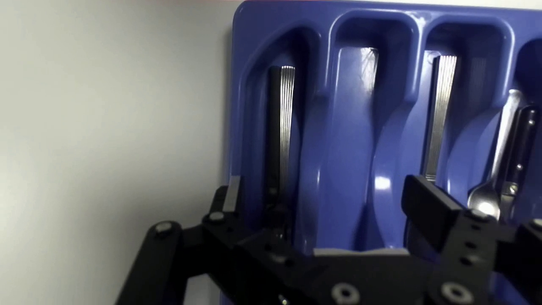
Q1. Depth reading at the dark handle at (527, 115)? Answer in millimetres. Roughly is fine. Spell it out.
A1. two hundred fifty-six millimetres

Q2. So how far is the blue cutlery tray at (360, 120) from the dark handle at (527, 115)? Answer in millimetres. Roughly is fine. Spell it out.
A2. one hundred forty-three millimetres

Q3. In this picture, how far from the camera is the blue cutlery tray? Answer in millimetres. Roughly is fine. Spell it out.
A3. two hundred seventy-three millimetres

